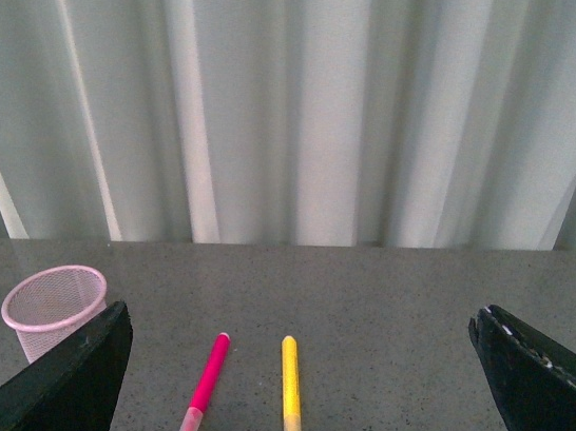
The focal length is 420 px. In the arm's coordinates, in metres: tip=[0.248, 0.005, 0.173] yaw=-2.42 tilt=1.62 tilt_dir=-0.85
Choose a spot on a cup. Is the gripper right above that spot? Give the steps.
Cup: at (53, 307)
Going straight down, the gripper lands: below the image
Offset right in the image ≈ -0.238 m
Offset up in the image ≈ 0.275 m
Image right, in the arm's axes = (cos(yaw), sin(yaw)) = (cos(-2.42), sin(-2.42)) = (-0.751, -0.661)
Image up, in the arm's axes = (-sin(yaw), cos(yaw)) = (0.661, -0.751)
Move = offset right · image right + offset up · image up = -0.238 · (-0.751, -0.661) + 0.275 · (0.661, -0.751) = (0.361, -0.049) m
New position = tip + move = (0.248, 0.005) + (0.361, -0.049) = (0.609, -0.044) m
Length of the move = √(0.361² + (-0.049)²) = 0.364 m
Lined up (within 0.02 m)? 0.364 ≥ 0.02, so no
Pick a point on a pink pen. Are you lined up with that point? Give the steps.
Pink pen: at (204, 392)
Going straight down, the gripper lands: below the image
Offset right in the image ≈ -0.072 m
Offset up in the image ≈ 0.202 m
Image right, in the arm's axes = (cos(yaw), sin(yaw)) = (cos(-2.42), sin(-2.42)) = (-0.751, -0.661)
Image up, in the arm's axes = (-sin(yaw), cos(yaw)) = (0.661, -0.751)
Move = offset right · image right + offset up · image up = -0.072 · (-0.751, -0.661) + 0.202 · (0.661, -0.751) = (0.188, -0.104) m
New position = tip + move = (0.248, 0.005) + (0.188, -0.104) = (0.436, -0.099) m
Length of the move = √(0.188² + (-0.104)²) = 0.215 m
Lined up (within 0.02 m)? 0.215 ≥ 0.02, so no
